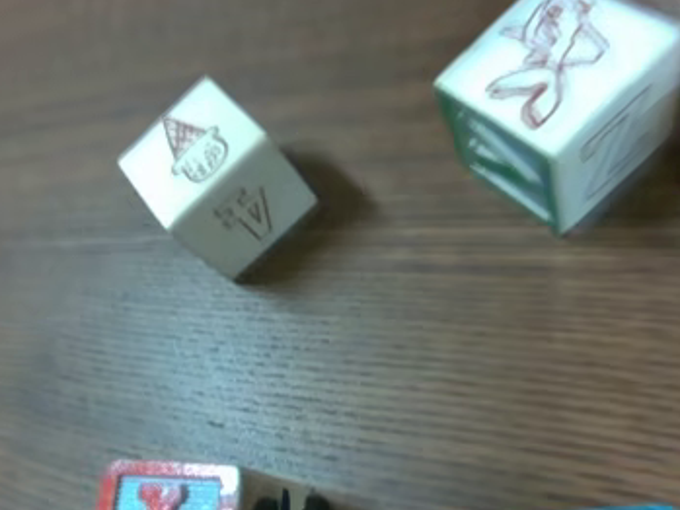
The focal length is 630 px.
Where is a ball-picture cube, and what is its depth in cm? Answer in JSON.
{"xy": [556, 92], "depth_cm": 10.8}
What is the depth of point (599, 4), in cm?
11.0
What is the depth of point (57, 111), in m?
0.226
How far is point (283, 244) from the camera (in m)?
0.159
